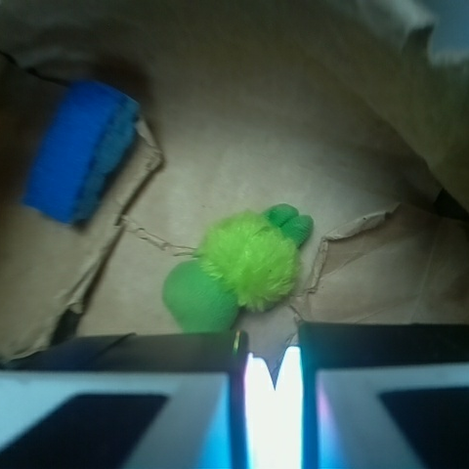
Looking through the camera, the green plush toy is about five inches away.
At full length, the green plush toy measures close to three inches.
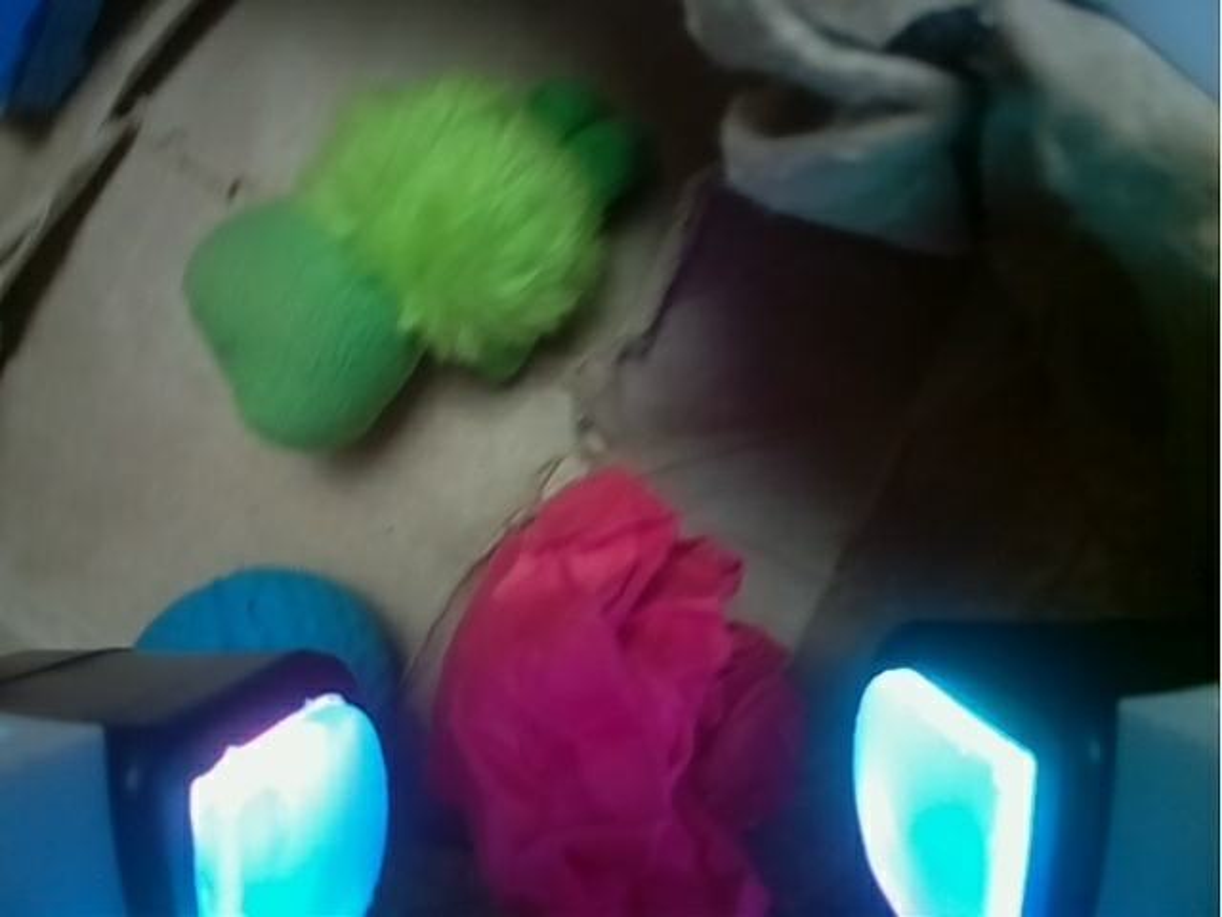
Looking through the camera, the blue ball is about four inches away.
